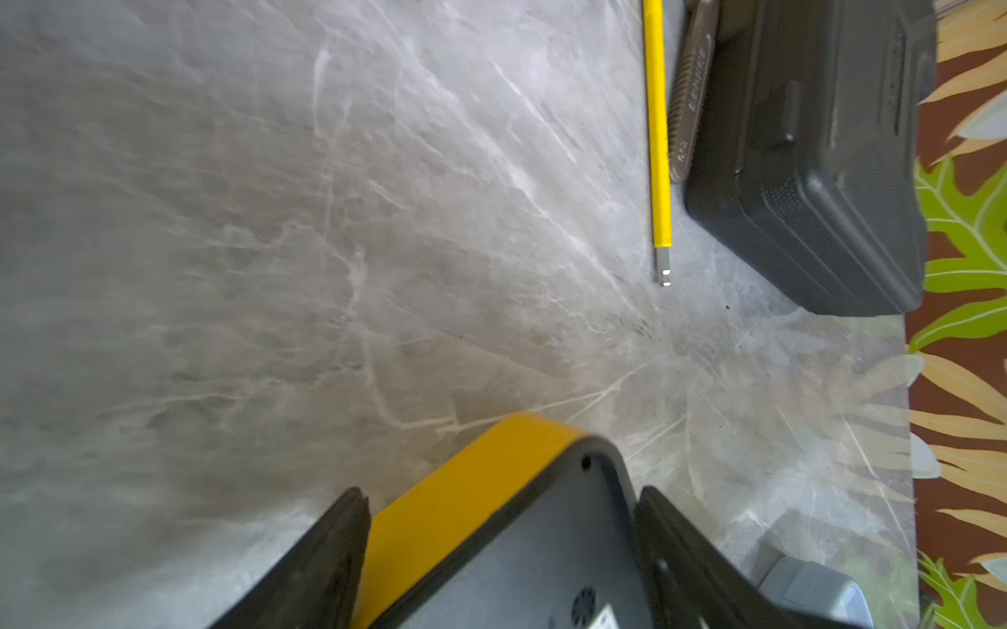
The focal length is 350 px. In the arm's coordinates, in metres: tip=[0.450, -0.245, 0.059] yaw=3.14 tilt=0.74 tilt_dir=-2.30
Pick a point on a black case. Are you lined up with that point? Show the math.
Black case: pixel (799, 186)
Going straight down, the gripper lands at: (495, 505)
Gap right in the image: about 0.150 m
Gap up in the image: about 0.107 m
Image right, in the arm's axes = (cos(yaw), sin(yaw)) = (cos(3.14), sin(3.14)) = (-1.000, 0.002)
Image up, in the arm's axes = (-sin(yaw), cos(yaw)) = (-0.002, -1.000)
Move = gap right * image right + gap up * image up = 0.150 * (-1.000, 0.002) + 0.107 * (-0.002, -1.000) = (-0.150, -0.107) m
New position = tip + move = (0.450, -0.245) + (-0.150, -0.107) = (0.300, -0.352) m
Length of the move = sqrt((-0.150)^2 + (-0.107)^2) = 0.184 m
Lined up (within 0.02 m)? 0.184 >= 0.02, so no
